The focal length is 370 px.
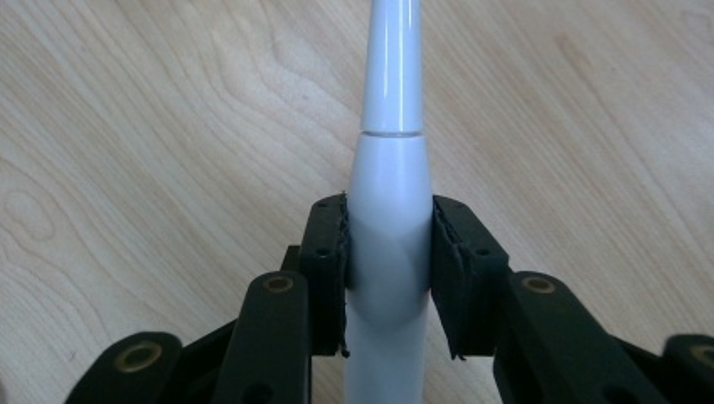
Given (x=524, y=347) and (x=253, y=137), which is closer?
(x=524, y=347)

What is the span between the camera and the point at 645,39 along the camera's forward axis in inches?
6.62

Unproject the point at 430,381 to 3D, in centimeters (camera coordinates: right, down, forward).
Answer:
(3.1, 7.5, 15.2)

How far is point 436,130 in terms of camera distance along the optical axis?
0.524 ft

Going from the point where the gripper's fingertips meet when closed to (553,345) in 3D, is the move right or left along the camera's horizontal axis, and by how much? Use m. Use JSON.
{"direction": "right", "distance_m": 0.021}

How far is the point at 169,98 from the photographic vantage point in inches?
6.06

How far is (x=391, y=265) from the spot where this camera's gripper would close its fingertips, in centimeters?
2.2

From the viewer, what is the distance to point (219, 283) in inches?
5.92

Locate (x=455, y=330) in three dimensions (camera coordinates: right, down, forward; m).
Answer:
(0.022, 0.028, 0.079)

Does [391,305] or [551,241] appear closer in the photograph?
[391,305]

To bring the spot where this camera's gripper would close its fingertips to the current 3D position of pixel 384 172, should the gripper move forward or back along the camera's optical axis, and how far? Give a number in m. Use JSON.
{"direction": "back", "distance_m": 0.026}

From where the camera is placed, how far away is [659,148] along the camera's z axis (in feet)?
0.54

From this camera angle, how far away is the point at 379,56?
8.3 cm

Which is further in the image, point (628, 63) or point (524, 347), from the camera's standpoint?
point (628, 63)

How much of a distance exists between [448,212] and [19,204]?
0.557 ft

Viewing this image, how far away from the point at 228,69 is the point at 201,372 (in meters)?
0.13

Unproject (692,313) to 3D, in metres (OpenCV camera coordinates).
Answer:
(0.150, 0.049, 0.161)

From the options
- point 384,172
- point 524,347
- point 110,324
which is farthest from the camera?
point 110,324

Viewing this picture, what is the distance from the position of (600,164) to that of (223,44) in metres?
0.17

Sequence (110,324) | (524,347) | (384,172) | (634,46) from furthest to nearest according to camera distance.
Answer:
(634,46) > (110,324) > (384,172) > (524,347)

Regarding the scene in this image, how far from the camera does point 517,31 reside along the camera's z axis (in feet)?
0.54

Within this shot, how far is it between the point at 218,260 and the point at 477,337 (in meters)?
0.11

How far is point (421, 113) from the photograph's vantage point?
87mm

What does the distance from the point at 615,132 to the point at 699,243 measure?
0.06 metres

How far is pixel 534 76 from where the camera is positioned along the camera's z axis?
0.537ft

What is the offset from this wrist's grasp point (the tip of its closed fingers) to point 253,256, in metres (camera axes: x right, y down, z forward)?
(-0.051, 0.014, 0.040)

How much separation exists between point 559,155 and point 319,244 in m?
0.13
